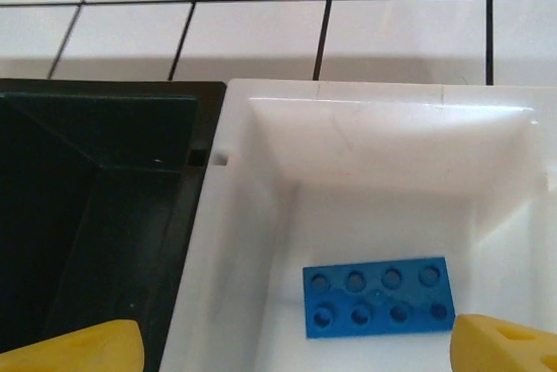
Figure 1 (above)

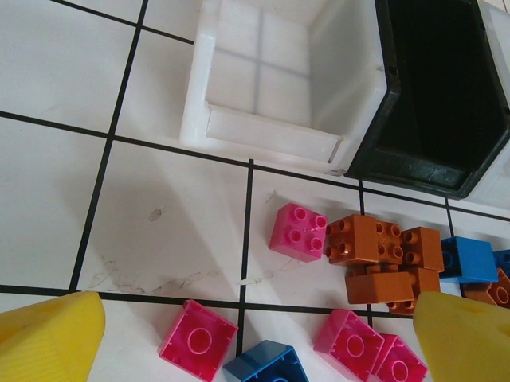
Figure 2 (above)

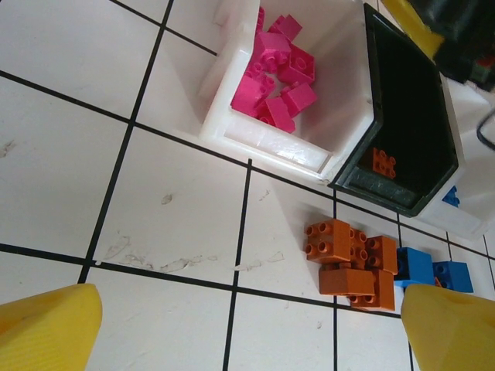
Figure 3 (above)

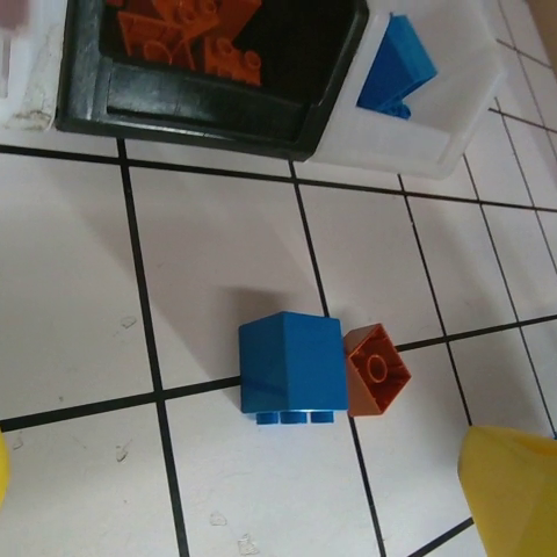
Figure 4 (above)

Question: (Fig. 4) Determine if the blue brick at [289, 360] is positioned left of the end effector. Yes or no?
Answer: No

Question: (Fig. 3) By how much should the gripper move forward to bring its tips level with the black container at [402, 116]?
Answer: ~0.284 m

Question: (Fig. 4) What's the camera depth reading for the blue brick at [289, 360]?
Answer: ~0.177 m

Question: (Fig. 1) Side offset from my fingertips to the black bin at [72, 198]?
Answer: 0.125 m to the left

